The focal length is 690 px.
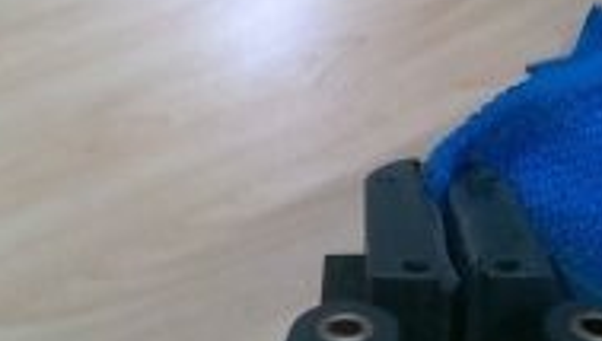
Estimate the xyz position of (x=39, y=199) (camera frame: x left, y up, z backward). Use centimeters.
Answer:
(8.9, -1.0, -24.6)

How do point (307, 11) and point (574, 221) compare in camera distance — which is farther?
point (307, 11)

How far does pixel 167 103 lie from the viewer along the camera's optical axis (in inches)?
11.07

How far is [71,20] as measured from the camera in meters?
0.32

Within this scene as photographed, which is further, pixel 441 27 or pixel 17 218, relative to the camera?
pixel 441 27

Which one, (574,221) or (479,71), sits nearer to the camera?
(574,221)

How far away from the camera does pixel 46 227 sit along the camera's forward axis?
23.8 centimetres

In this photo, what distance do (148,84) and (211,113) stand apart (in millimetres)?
31

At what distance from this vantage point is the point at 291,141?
0.27 metres

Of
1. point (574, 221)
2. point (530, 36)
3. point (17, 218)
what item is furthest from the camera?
point (530, 36)

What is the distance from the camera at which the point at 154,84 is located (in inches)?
11.36

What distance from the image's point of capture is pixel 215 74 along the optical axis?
0.29 m

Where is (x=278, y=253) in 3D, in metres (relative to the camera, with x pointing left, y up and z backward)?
(0.007, -0.028, -0.235)

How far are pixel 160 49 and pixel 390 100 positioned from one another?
0.332ft

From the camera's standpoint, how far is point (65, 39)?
1.003 feet

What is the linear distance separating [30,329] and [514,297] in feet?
0.58

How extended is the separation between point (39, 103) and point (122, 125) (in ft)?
0.11

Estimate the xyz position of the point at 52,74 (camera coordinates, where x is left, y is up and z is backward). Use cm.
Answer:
(10.0, 3.9, -29.0)

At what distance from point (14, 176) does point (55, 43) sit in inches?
3.02

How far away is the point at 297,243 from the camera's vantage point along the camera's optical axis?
0.24 meters

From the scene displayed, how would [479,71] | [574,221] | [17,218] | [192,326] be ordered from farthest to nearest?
[479,71] > [17,218] > [192,326] > [574,221]

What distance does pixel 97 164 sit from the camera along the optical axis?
0.846 ft
